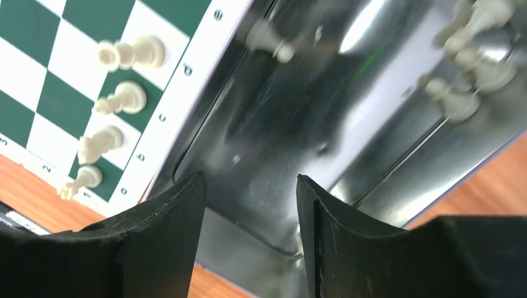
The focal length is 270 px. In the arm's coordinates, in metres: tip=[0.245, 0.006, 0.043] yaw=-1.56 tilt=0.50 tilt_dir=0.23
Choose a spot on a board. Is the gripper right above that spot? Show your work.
Board: at (55, 79)
Spot straight below the gripper: (257, 157)
Gap right in the image ≈ -0.137 m
Gap up in the image ≈ 0.050 m
Image right, in the arm's axes = (cos(yaw), sin(yaw)) = (cos(-1.56), sin(-1.56)) = (0.011, -1.000)
Image up, in the arm's axes = (-sin(yaw), cos(yaw)) = (1.000, 0.011)
Move = gap right × image right + gap up × image up = -0.137 × (0.011, -1.000) + 0.050 × (1.000, 0.011) = (0.048, 0.138) m
Target = tip + move = (0.245, 0.006) + (0.048, 0.138) = (0.293, 0.144) m
Distance to move = √(0.048² + 0.138²) = 0.146 m
Lined up (within 0.02 m)? 0.146 ≥ 0.02, so no
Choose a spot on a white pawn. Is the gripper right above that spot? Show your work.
White pawn: at (127, 102)
Spot straight below the gripper: (257, 157)
Gap right in the image ≈ -0.079 m
Gap up in the image ≈ 0.038 m
Image right, in the arm's axes = (cos(yaw), sin(yaw)) = (cos(-1.56), sin(-1.56)) = (0.011, -1.000)
Image up, in the arm's axes = (-sin(yaw), cos(yaw)) = (1.000, 0.011)
Move = gap right × image right + gap up × image up = -0.079 × (0.011, -1.000) + 0.038 × (1.000, 0.011) = (0.037, 0.079) m
Target = tip + move = (0.245, 0.006) + (0.037, 0.079) = (0.282, 0.085) m
Distance to move = √(0.037² + 0.079²) = 0.087 m
Lined up (within 0.02 m)? 0.087 ≥ 0.02, so no
